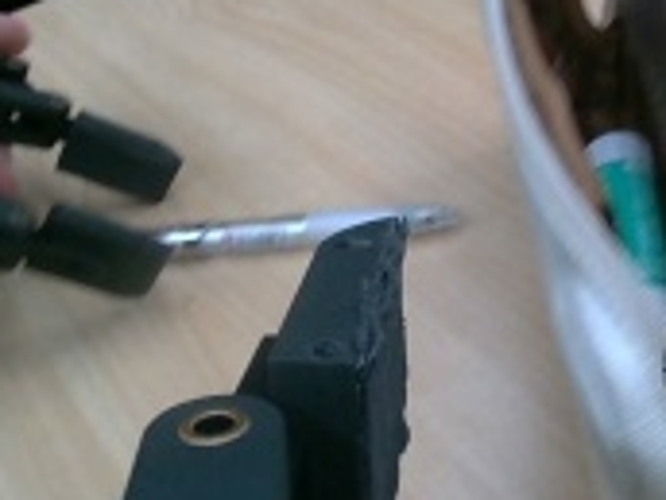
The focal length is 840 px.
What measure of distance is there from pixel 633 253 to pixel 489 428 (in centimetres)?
6.5

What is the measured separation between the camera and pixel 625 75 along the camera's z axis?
0.903 ft

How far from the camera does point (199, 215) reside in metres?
0.330

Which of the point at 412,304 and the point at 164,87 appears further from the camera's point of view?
the point at 164,87

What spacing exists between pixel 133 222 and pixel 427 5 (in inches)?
7.04

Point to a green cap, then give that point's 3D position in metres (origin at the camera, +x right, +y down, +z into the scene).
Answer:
(633,211), at (0.091, -0.012, 0.244)

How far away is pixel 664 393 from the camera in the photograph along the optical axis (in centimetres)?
12.1

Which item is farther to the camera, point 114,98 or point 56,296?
point 114,98

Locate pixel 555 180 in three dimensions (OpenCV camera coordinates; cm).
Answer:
(3.9, -1.2, 14.3)

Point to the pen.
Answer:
(292, 230)

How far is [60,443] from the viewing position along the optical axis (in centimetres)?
26.7

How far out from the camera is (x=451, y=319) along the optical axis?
0.877ft

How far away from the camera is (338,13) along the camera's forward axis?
1.379 ft

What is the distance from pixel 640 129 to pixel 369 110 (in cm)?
12.3

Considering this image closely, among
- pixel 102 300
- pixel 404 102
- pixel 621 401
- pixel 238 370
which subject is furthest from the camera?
pixel 404 102

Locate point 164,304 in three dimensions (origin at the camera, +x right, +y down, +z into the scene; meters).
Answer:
(-0.056, 0.018, 0.300)

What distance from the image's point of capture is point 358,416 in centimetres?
7.4

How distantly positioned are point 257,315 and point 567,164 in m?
0.156

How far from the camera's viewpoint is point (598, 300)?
0.128 m
